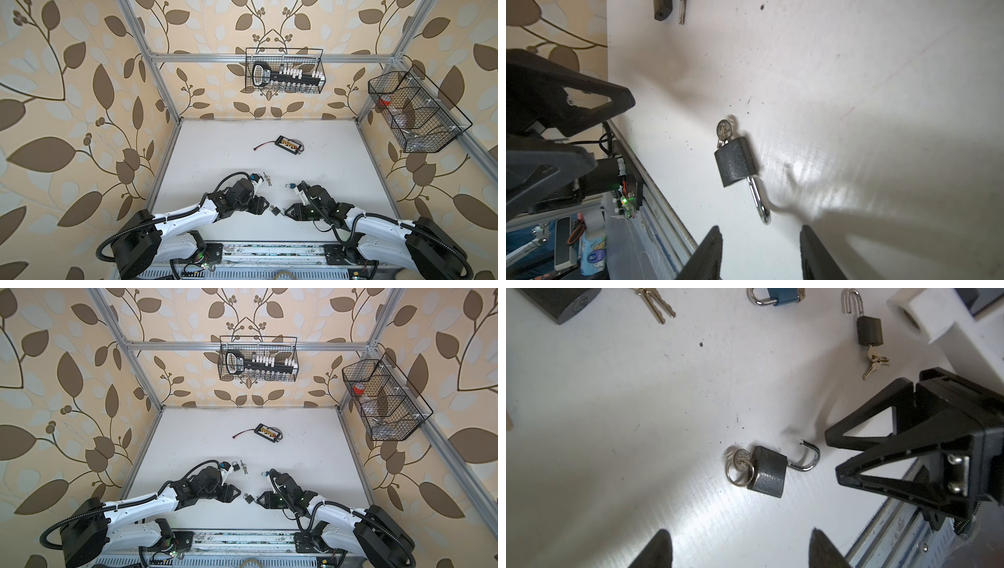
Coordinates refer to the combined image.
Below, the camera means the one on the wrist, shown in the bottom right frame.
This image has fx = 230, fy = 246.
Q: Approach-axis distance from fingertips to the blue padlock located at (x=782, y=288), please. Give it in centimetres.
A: 16.3 cm
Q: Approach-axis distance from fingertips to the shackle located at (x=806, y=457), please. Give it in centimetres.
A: 10.8 cm
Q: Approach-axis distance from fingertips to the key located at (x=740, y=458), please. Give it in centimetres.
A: 8.0 cm
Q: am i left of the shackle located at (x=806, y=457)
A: Yep
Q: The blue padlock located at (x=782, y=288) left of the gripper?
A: Nope
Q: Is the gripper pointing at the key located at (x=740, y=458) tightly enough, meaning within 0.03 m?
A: Yep
